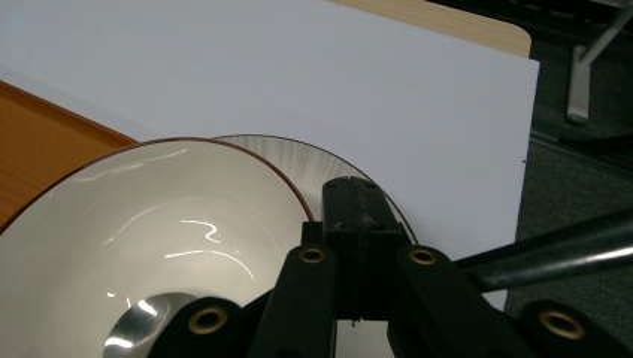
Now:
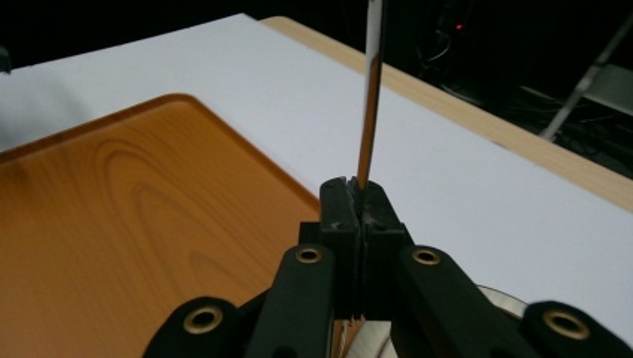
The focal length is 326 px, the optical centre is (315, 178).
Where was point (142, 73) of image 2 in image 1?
out of view
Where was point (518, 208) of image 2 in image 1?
[315, 52]
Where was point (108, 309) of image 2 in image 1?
out of view
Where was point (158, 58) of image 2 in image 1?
out of view
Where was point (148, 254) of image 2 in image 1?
out of view
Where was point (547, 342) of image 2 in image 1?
on the gripper
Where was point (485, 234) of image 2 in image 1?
[274, 88]
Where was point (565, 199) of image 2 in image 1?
[366, 31]
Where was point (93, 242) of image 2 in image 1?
out of view
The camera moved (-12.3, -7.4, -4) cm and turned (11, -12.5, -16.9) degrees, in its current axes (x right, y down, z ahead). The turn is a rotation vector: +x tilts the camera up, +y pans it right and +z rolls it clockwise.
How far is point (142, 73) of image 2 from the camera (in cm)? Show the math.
In image 1: out of view, so can't triangulate
Depth by eye ~ 48.4 cm
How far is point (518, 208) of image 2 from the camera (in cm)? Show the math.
In image 1: (315, 52)
Lens distortion: small
Without the rotation = (315, 52) rotated by (-11, 12.5, 16.9) degrees = (412, 132)
Parallax in x = 412 - 518 = -106 px
Pixels from centre = 412 - 315 = 97 px
Depth = (focal length * move right - pixels from centre * move ahead) / parallax = (326 * (-12.3) - 97 * (-4)) / (-106) = (-4009.8 - (-388)) / (-106) = -3621.8 / (-106) = 34.2 cm
